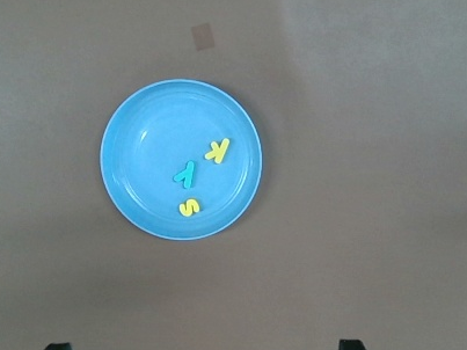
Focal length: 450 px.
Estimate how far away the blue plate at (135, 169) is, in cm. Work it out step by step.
Actual size: about 19.9 cm
Edge pixels: (100, 159), (262, 159)
Size in pixels = 262 - 100 = 162 px
Depth = focal length * actual size / size in pixels = 450 * 19.9 / 162 = 55.3 cm
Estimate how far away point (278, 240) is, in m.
0.587
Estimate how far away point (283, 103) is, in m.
0.563
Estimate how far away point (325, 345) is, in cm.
60.8
